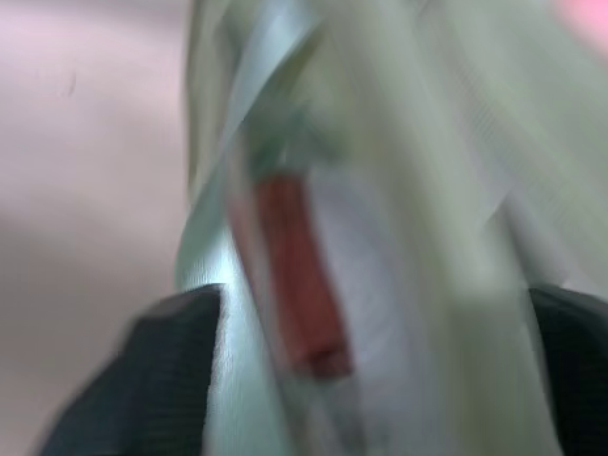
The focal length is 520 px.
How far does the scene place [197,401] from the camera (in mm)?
83

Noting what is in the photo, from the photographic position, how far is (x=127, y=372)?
6.8 centimetres

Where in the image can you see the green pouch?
(406, 233)

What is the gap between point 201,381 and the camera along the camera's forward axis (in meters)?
0.086

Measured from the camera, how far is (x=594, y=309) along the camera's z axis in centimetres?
7.7

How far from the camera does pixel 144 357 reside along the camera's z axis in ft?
0.234

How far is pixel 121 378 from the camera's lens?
0.223ft

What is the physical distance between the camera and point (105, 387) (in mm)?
67
